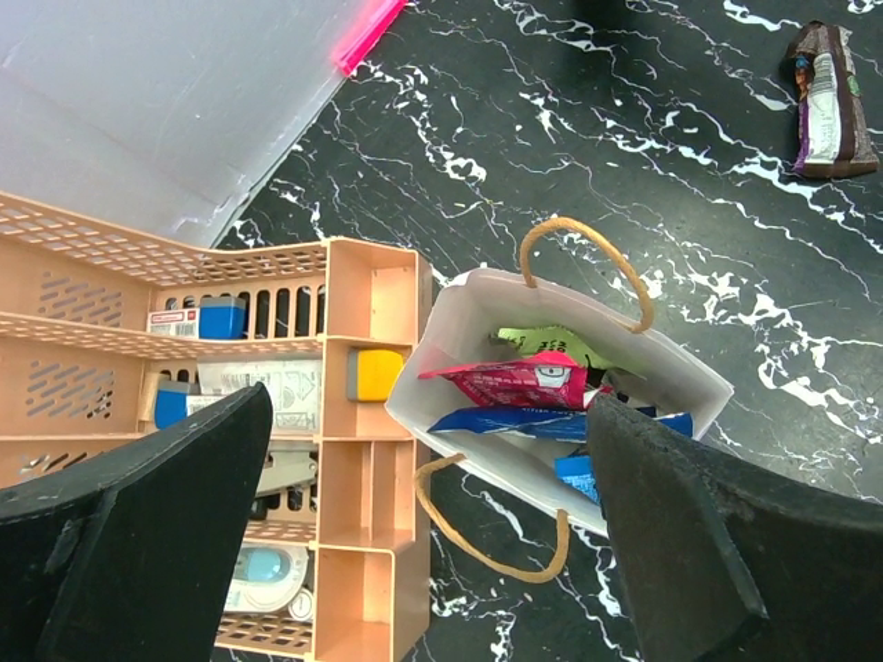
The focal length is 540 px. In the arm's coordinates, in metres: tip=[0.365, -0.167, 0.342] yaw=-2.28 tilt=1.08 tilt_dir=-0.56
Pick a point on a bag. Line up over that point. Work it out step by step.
Bag: pixel (486, 299)
Spot straight below the gripper: (504, 420)
Error right in the image: about -0.009 m
Error up in the image: about 0.067 m
Image right, in the arm's axes = (cos(yaw), sin(yaw)) = (cos(-2.28), sin(-2.28)) = (-0.651, -0.759)
Image up, in the arm's axes = (-sin(yaw), cos(yaw)) = (0.759, -0.651)
Move = error right * image right + error up * image up = -0.009 * (-0.651, -0.759) + 0.067 * (0.759, -0.651) = (0.057, -0.037) m
Goal = tip + move = (0.365, -0.167) + (0.057, -0.037) = (0.422, -0.204) m
Distance to move = sqrt(0.057^2 + (-0.037)^2) = 0.068 m
Already lined up (within 0.02 m)? 0.068 >= 0.02, so no
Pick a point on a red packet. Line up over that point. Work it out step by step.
Red packet: pixel (547, 379)
Spot straight below the gripper: (504, 420)
Error right in the image: about 0.022 m
Error up in the image: about 0.022 m
Image right, in the arm's axes = (cos(yaw), sin(yaw)) = (cos(-2.28), sin(-2.28)) = (-0.651, -0.759)
Image up, in the arm's axes = (-sin(yaw), cos(yaw)) = (0.759, -0.651)
Move = error right * image right + error up * image up = 0.022 * (-0.651, -0.759) + 0.022 * (0.759, -0.651) = (0.002, -0.031) m
Goal = tip + move = (0.365, -0.167) + (0.002, -0.031) = (0.367, -0.198) m
Distance to move = sqrt(0.002^2 + (-0.031)^2) = 0.031 m
Already lined up (within 0.02 m)? 0.031 >= 0.02, so no
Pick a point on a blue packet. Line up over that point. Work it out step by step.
Blue packet: pixel (547, 424)
Spot straight below the gripper: (504, 420)
Error right in the image: about 0.022 m
Error up in the image: about -0.003 m
Image right, in the arm's axes = (cos(yaw), sin(yaw)) = (cos(-2.28), sin(-2.28)) = (-0.651, -0.759)
Image up, in the arm's axes = (-sin(yaw), cos(yaw)) = (0.759, -0.651)
Move = error right * image right + error up * image up = 0.022 * (-0.651, -0.759) + (-0.003) * (0.759, -0.651) = (-0.017, -0.015) m
Goal = tip + move = (0.365, -0.167) + (-0.017, -0.015) = (0.348, -0.182) m
Distance to move = sqrt((-0.017)^2 + (-0.015)^2) = 0.023 m
Already lined up (within 0.02 m)? 0.023 >= 0.02, so no
